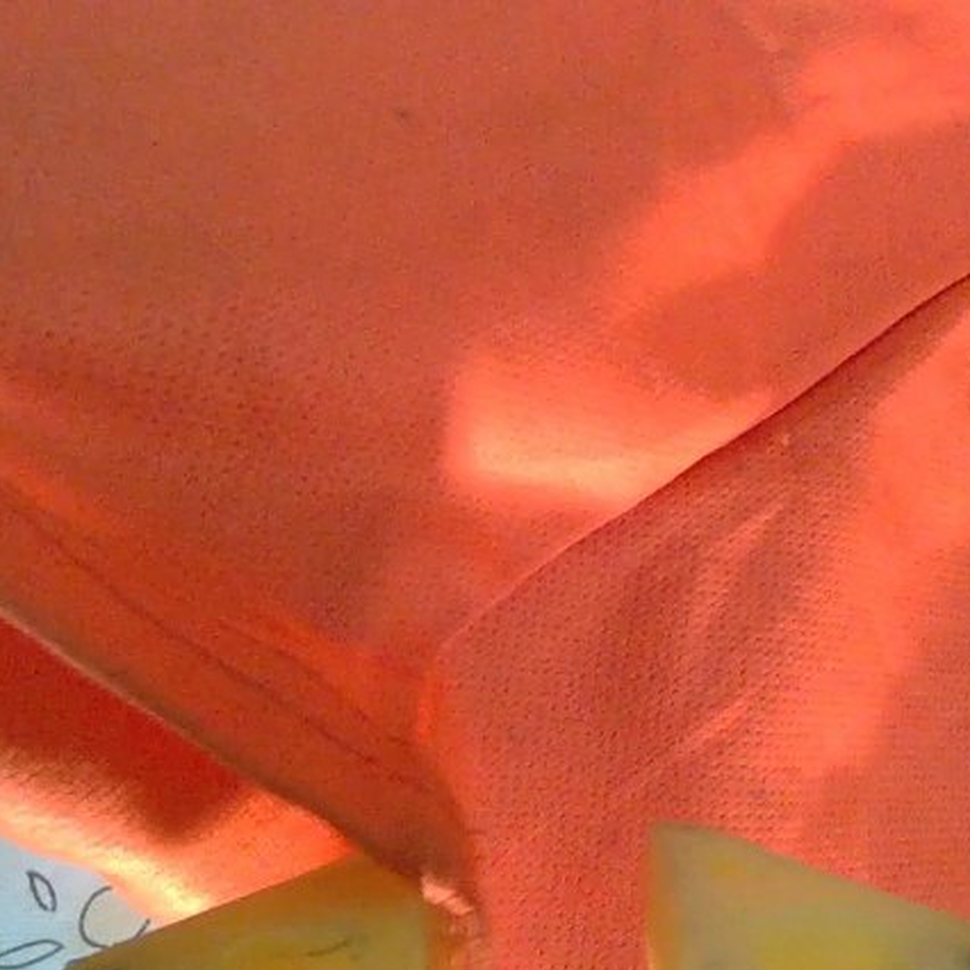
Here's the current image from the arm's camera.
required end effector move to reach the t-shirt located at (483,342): 0 inches left; 2 inches up; 2 inches forward
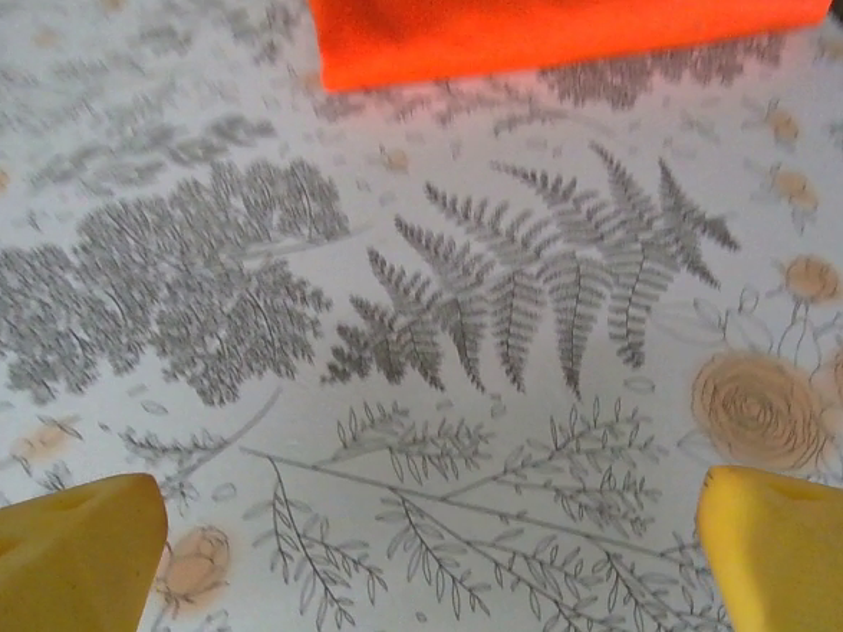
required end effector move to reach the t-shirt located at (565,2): 2 inches right; 3 inches up; 8 inches forward
